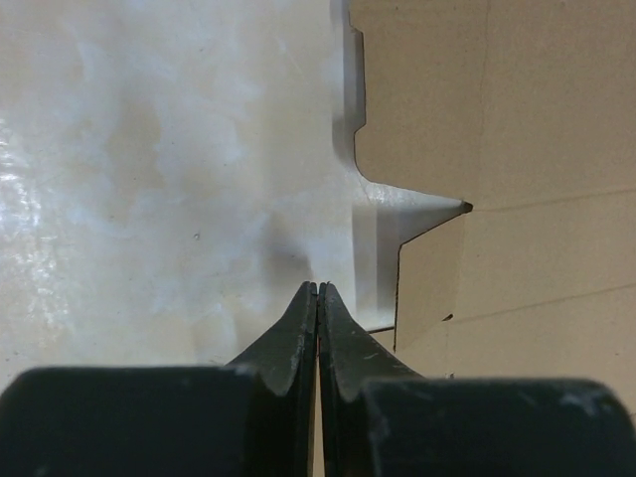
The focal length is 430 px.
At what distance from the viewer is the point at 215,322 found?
0.509 feet

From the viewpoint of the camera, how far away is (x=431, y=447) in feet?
0.098

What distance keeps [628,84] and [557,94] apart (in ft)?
0.100

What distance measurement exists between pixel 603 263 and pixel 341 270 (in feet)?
0.398

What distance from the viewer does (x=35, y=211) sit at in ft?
0.417

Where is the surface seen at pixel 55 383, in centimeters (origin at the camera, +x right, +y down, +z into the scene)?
(-2.0, 1.1, 3.3)

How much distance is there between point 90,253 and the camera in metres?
0.136

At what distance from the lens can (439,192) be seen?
15.6cm

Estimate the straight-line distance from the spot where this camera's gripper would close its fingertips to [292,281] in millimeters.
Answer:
12

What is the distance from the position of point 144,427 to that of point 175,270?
11.9 cm

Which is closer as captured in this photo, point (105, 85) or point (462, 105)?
point (105, 85)

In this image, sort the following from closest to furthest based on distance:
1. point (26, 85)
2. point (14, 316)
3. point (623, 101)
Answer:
point (26, 85), point (14, 316), point (623, 101)

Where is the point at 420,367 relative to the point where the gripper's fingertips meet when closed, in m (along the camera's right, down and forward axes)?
(0.044, 0.036, 0.034)

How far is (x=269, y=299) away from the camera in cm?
15.7

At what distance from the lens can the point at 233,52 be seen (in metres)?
0.124

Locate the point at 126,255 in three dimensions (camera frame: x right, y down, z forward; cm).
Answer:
(-6.2, 0.6, 13.9)

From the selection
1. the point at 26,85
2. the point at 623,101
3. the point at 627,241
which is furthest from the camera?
the point at 627,241

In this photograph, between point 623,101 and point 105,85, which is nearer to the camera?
point 105,85

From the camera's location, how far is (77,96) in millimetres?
119

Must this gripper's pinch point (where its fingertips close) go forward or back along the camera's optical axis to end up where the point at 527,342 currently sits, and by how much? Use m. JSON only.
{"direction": "forward", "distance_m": 0.046}

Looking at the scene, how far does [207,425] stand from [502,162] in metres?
0.153

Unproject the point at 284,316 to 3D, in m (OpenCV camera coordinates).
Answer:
(-0.009, 0.020, 0.110)

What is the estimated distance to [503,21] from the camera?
0.454ft

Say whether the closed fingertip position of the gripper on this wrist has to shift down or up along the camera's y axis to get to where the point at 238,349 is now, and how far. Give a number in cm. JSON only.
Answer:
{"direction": "down", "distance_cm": 2.2}

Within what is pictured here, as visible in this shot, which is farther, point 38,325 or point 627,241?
point 627,241

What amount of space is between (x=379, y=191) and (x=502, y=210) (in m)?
0.052

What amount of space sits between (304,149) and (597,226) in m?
0.131
